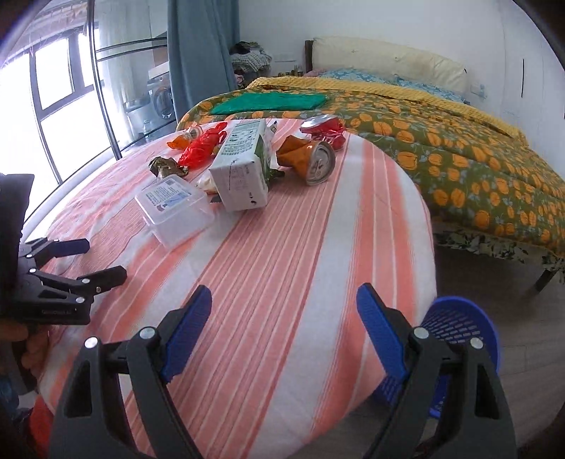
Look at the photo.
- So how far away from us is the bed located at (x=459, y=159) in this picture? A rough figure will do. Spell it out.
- thirty-eight centimetres
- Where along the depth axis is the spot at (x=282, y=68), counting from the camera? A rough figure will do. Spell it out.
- two hundred centimetres
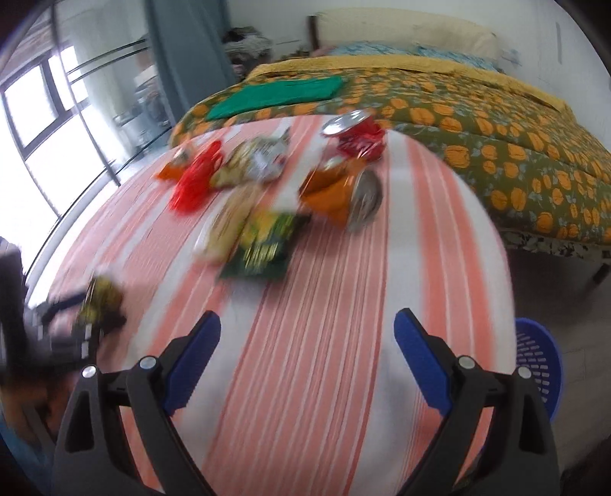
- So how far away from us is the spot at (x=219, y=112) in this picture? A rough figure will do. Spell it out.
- fifty-one centimetres
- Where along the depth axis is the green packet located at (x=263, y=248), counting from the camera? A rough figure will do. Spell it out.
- eighteen centimetres
